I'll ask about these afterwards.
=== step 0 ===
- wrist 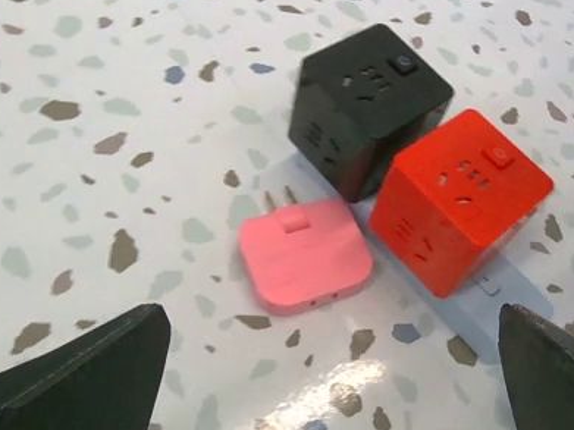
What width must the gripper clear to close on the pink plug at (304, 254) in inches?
2.5 inches
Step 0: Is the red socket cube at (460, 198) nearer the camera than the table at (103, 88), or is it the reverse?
the red socket cube
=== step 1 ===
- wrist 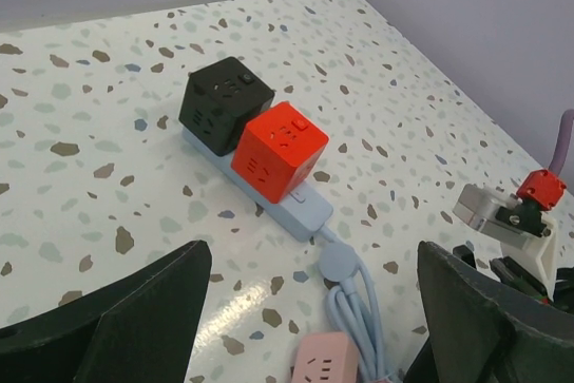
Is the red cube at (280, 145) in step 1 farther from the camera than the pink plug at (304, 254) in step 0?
yes
